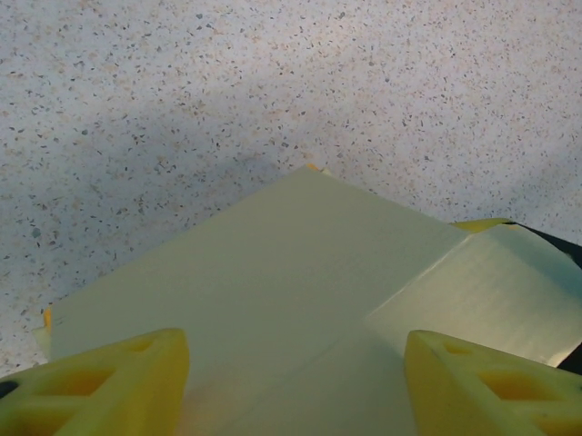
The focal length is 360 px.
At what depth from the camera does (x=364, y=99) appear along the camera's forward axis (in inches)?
10.40

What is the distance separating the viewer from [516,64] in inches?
12.45

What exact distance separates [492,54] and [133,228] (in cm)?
32.6

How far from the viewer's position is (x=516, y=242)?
0.12 meters

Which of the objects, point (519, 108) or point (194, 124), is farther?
point (519, 108)

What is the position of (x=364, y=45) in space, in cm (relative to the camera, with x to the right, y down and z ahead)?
(5.7, -13.3, 27.3)

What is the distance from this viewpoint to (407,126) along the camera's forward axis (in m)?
0.27

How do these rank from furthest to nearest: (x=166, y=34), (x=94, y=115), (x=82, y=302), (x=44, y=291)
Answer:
(x=166, y=34)
(x=94, y=115)
(x=44, y=291)
(x=82, y=302)

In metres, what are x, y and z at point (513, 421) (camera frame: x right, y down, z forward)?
(0.034, 0.031, 0.053)

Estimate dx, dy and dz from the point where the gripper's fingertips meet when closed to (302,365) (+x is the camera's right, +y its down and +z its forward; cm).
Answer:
(0.2, 0.7, 0.6)

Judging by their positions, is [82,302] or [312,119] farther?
[312,119]

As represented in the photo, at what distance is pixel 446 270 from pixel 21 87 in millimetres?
241

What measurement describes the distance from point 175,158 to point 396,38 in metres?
0.20

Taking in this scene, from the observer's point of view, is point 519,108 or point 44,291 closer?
point 44,291

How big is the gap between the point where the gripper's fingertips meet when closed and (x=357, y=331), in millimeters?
21

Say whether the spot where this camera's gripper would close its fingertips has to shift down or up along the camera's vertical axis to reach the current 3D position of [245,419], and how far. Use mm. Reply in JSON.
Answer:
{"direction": "down", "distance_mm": 18}

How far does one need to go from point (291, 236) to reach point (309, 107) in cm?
13.2

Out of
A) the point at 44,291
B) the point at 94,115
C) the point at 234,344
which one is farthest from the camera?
the point at 94,115

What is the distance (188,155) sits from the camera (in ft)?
0.72

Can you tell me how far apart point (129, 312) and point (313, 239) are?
0.261ft

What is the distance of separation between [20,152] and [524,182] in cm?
36.0

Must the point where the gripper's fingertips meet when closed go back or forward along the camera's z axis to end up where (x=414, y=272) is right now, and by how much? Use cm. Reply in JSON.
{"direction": "forward", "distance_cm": 2.2}

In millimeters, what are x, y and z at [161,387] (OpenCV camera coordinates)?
(-28, 37, 77)

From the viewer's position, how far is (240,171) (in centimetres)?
22.9

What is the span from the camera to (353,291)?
0.12 metres

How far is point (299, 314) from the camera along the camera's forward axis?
0.11 meters

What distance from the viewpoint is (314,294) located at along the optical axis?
11.9cm
